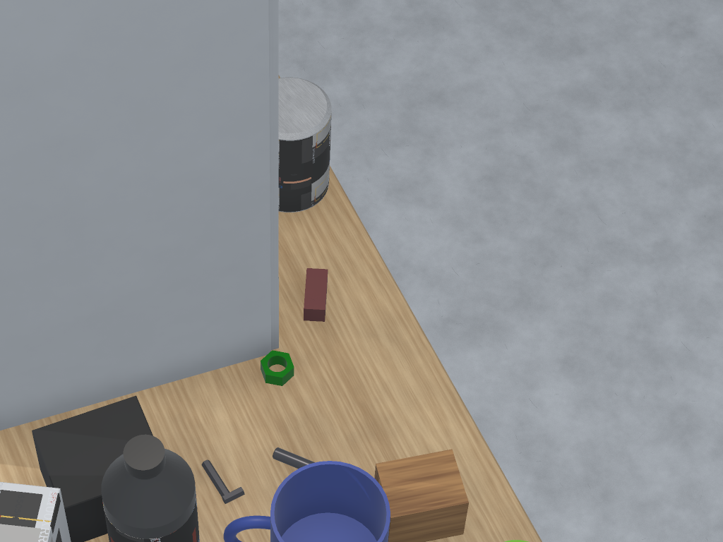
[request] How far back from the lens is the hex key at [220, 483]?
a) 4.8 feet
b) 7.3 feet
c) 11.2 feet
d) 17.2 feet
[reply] a
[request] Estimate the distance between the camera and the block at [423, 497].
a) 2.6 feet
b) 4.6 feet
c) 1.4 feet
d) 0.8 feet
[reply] b
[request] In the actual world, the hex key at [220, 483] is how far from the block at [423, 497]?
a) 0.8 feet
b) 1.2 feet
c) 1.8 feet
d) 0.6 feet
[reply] d
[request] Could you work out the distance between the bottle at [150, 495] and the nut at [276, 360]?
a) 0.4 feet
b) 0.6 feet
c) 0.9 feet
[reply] c
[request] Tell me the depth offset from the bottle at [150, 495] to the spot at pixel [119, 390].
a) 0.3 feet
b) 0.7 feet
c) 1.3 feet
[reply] b
